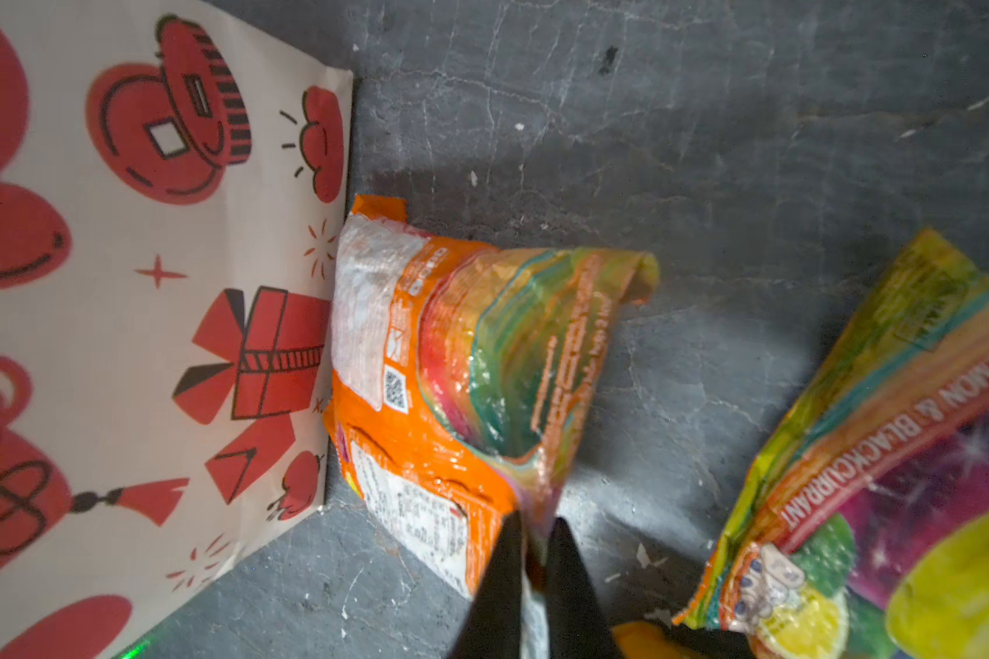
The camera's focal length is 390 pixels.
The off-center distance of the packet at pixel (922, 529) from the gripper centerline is 3.9 inches to the right.
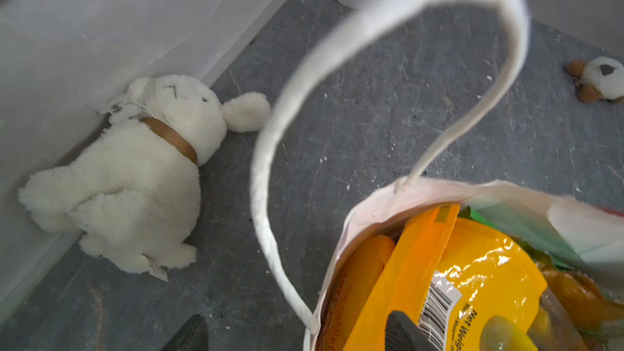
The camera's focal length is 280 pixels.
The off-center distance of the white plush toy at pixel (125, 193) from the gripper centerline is 6.5 inches to the left.
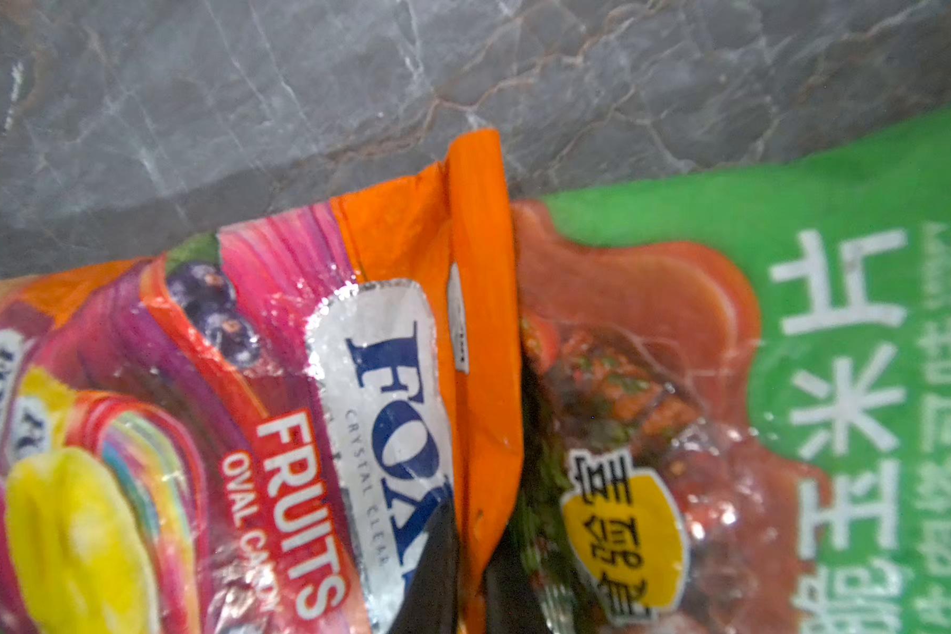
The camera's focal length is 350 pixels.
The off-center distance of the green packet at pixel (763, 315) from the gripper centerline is 1.9 inches to the right.
